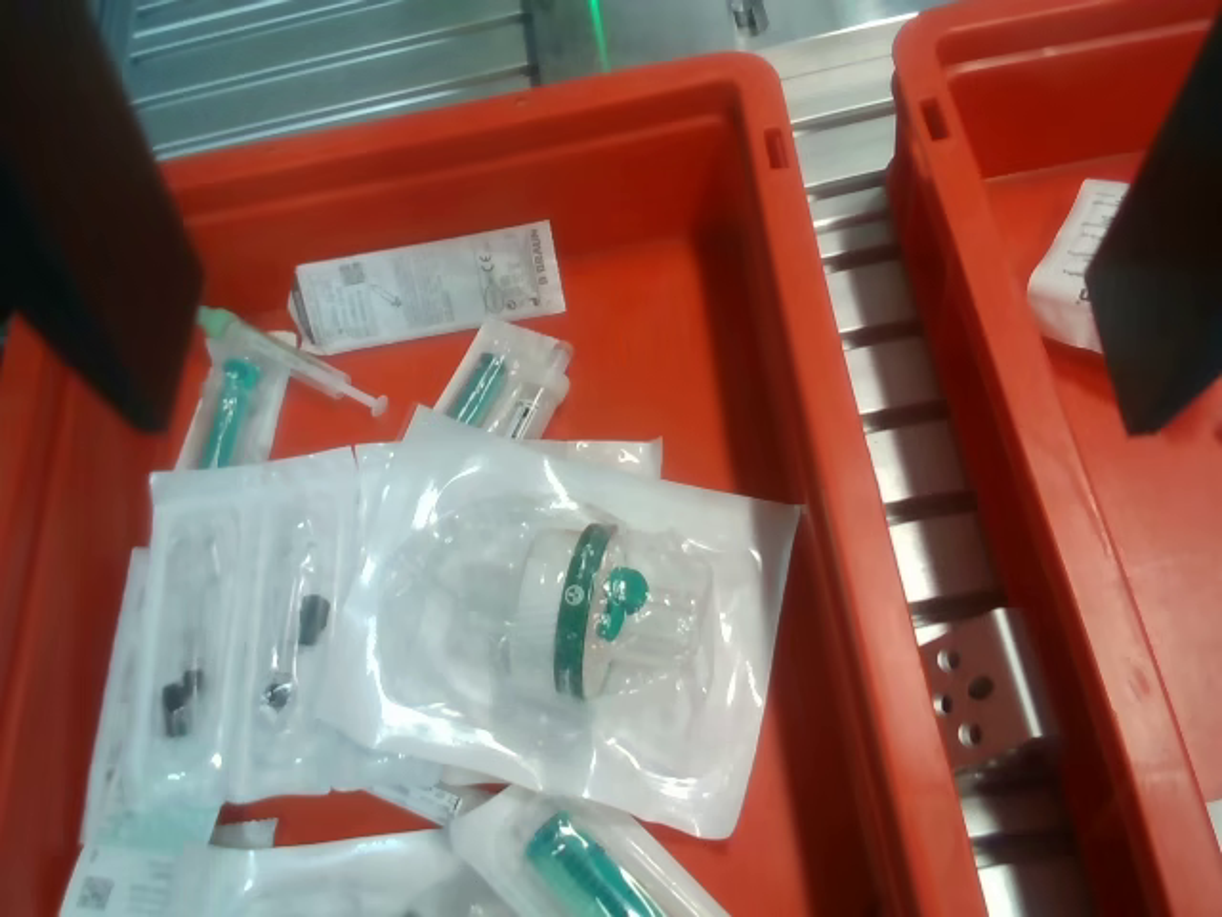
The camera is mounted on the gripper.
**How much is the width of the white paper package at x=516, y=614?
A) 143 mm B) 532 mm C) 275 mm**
A

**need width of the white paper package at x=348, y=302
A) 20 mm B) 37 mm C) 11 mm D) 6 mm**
B

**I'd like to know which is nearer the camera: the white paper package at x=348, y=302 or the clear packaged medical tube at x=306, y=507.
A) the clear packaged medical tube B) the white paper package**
A

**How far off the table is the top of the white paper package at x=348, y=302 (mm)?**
27 mm.

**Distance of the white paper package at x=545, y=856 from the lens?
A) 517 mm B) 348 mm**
B

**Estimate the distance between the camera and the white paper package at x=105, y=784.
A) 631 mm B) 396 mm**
B

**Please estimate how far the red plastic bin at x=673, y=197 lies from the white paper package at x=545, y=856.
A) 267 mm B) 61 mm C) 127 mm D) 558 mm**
A

